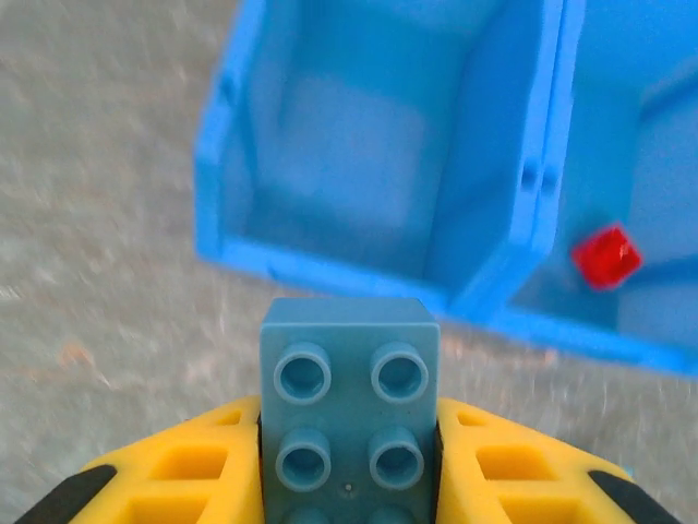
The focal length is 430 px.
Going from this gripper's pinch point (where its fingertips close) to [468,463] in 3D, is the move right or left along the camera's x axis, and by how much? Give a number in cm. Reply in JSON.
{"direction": "right", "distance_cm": 1.8}

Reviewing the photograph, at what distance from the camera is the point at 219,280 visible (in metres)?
0.28

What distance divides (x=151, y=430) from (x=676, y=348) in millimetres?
324

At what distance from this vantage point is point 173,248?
277 mm

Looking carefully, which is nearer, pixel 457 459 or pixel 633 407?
pixel 457 459

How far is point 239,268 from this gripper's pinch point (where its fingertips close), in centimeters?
14.9

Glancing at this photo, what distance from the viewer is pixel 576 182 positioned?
1.069 ft

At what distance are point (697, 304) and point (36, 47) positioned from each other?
458mm

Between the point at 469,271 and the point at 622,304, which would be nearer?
the point at 469,271

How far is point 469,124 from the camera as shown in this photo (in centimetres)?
28.8

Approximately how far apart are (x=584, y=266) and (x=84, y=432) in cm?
34.6

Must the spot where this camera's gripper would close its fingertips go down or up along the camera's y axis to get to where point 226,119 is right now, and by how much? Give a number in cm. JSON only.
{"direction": "up", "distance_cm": 9.6}

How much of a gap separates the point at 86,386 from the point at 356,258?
0.18 m

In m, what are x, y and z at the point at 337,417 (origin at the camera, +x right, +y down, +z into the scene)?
(-0.001, 0.027, 0.075)

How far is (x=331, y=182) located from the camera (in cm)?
29.7

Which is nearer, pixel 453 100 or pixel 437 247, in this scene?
pixel 437 247

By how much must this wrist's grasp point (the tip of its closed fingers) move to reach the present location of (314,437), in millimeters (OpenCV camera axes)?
(-6, -5, -20)

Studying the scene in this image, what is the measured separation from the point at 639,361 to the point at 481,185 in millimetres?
146

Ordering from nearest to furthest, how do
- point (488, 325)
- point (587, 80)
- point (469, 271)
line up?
point (469, 271), point (488, 325), point (587, 80)

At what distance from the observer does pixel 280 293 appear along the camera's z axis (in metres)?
0.28

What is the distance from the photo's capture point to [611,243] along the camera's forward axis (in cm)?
29.7

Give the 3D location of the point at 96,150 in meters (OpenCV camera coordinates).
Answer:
(-0.163, -0.074, 0.280)

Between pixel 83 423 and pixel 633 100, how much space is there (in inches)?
18.14

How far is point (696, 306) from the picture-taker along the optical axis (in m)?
0.26

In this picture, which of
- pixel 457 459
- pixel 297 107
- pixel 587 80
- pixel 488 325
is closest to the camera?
pixel 457 459

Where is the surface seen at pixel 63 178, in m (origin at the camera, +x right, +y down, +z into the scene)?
(-0.180, -0.054, 0.274)

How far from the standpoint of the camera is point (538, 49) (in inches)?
8.35
